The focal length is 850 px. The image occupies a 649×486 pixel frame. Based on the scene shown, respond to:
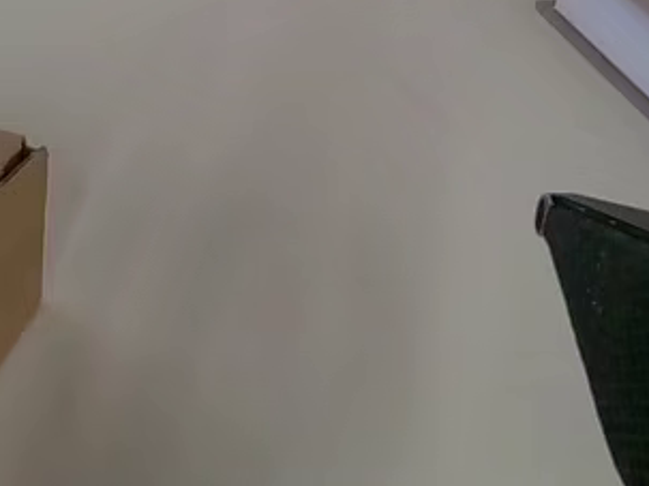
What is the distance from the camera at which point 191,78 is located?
0.315 meters

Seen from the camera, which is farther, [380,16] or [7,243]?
[380,16]

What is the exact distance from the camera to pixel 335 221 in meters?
0.270

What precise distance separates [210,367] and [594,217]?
0.145m

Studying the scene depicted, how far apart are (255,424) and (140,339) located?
0.131 ft

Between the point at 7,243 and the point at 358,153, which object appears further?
the point at 358,153

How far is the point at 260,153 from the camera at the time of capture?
0.951 ft

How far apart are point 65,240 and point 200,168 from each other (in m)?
0.054

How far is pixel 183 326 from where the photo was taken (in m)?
0.232

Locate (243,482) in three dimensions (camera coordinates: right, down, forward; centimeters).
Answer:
(-1.9, 5.5, 20.1)

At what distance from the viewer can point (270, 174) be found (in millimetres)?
282

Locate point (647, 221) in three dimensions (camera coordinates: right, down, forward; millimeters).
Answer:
(33, -2, 91)

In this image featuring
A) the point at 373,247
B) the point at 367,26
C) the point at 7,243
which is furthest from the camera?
the point at 367,26

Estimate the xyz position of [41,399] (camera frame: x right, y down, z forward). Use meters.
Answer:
(-0.071, 0.039, 0.209)

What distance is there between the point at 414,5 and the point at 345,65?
6.5 centimetres

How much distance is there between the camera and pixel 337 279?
253mm

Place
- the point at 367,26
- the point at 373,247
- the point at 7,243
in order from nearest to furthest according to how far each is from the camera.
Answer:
the point at 7,243
the point at 373,247
the point at 367,26

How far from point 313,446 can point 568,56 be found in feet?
0.741

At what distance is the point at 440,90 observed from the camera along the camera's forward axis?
1.092 ft

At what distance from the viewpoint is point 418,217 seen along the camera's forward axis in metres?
0.278

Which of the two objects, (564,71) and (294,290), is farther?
(564,71)

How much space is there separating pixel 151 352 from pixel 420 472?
0.074m

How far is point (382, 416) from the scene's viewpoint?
0.725ft
